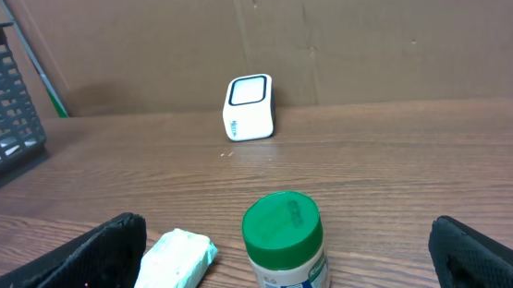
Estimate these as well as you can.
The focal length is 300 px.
Prompt: How far is the green-lidded jar from the end effector fingertips?
Response: 15.4 cm

